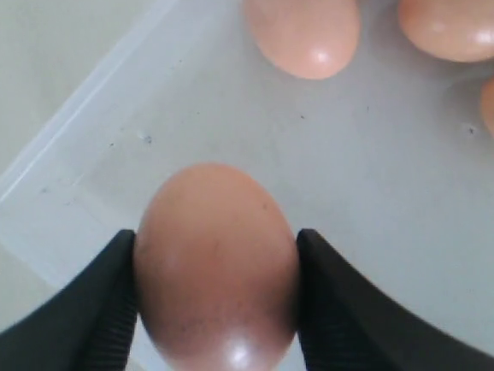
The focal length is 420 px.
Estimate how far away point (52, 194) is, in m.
0.22
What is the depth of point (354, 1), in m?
0.17
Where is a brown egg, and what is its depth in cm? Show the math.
Position in the image: (217, 256)
Edge pixels: (134, 267), (298, 267)
Size in the image = 298 - 134 = 164 px
Real size ≈ 4.0 cm
Distance from the camera = focal length · real size / size in the image = 420 · 4.0 / 164 = 10.2 cm
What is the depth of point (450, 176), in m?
0.20
